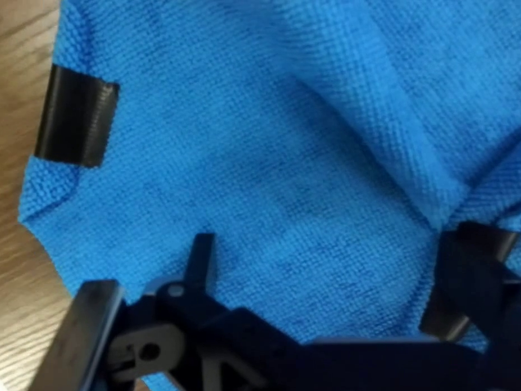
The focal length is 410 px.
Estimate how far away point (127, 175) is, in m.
0.15
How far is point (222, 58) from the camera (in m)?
0.14
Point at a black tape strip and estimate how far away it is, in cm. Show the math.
Position in the image: (81, 97)
Edges: (67, 162), (86, 75)
Apparent size = √((86 - 67)² + (162 - 75)²) = 89 px
Real size ≈ 3.1 cm
Distance from the camera = focal length × real size / apparent size = 410 × 3.1 / 89 = 14.3 cm
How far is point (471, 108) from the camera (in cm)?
14.5
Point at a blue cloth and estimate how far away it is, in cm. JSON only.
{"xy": [336, 125], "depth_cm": 14.9}
